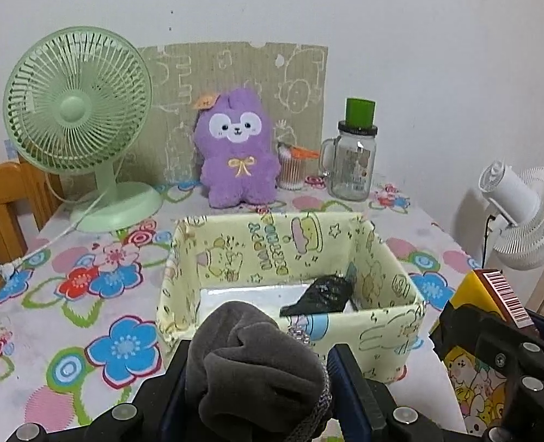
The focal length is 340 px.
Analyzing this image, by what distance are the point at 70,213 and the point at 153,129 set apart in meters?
0.23

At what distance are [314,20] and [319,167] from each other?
305 mm

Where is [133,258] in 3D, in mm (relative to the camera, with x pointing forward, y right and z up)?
(434, -191, -48)

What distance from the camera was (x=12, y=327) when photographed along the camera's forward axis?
0.968 ft

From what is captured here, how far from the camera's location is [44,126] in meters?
0.36

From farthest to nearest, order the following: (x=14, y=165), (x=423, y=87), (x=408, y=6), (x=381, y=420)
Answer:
(x=423, y=87) > (x=408, y=6) > (x=14, y=165) > (x=381, y=420)

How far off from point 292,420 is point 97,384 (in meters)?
0.26

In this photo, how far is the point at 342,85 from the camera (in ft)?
2.12

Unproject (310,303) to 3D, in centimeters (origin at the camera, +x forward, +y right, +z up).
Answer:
(30.6, 3.6, -7.7)

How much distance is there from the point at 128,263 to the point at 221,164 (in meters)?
0.23

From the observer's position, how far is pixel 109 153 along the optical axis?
0.43 metres

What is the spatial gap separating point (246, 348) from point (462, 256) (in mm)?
489

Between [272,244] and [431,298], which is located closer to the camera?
[272,244]

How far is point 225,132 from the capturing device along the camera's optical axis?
55.5cm

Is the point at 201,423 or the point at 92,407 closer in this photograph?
the point at 201,423

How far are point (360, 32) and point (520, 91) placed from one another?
532 mm

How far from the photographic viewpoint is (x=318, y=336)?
0.21m

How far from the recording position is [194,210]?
0.56 m

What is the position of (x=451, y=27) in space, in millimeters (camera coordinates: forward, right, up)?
(608, 416, 468)

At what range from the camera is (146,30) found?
522 mm

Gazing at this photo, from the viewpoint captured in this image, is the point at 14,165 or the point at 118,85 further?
the point at 14,165

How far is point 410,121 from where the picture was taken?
708 millimetres

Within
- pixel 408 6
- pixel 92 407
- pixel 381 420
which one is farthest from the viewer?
pixel 408 6
